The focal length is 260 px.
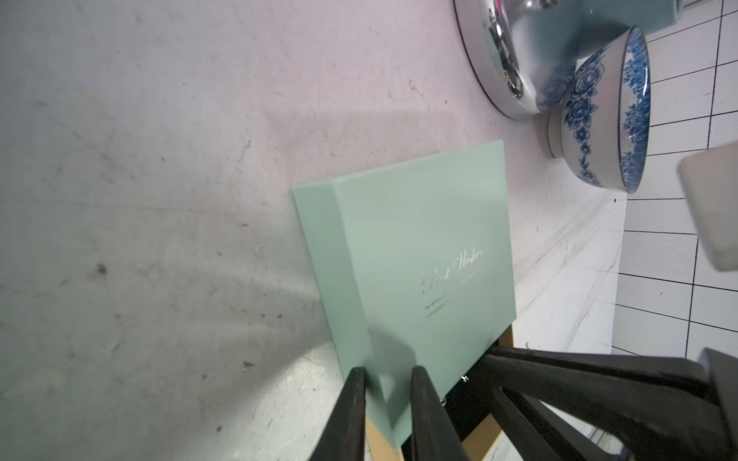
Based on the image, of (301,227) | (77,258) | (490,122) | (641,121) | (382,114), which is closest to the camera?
(77,258)

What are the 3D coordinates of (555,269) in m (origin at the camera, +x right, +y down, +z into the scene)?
(0.193, 0.040, 0.274)

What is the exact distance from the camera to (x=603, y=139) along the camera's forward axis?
0.609 ft

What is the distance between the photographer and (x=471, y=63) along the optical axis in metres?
0.160

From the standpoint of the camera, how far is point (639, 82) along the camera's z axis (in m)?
0.232

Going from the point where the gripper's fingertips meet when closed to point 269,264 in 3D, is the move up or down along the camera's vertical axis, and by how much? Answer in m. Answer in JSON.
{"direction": "up", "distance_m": 0.039}

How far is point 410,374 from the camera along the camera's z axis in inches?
3.60

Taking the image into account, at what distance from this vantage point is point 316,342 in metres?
0.107

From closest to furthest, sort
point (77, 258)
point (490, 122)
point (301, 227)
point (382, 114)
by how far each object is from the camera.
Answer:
1. point (77, 258)
2. point (301, 227)
3. point (382, 114)
4. point (490, 122)

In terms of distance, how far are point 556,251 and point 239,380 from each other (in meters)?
0.303

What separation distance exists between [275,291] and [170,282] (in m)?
0.031

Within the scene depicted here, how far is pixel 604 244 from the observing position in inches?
15.74

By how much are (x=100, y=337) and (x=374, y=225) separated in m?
0.079

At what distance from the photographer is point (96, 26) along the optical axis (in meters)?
0.064

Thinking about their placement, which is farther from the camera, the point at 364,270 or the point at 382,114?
the point at 382,114

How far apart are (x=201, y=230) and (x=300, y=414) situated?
0.078 meters

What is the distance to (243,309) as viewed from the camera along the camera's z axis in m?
0.089

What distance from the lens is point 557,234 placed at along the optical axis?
0.271m

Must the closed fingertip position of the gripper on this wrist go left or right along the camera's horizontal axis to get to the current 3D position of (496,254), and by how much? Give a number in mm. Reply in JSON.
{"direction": "right", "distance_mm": 58}

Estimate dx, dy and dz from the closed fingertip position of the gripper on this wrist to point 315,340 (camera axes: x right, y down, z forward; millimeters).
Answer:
(-24, -7, 12)

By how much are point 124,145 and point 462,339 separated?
129 mm

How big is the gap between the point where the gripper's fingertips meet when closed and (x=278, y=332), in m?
0.038

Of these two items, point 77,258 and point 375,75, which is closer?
point 77,258

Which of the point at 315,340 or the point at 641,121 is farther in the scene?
the point at 641,121

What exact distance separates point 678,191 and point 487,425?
63.5cm

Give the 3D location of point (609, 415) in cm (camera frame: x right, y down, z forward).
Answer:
(7.7, 5.7, 8.4)

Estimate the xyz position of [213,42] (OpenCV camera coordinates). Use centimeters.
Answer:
(-4.9, -5.4, 7.9)
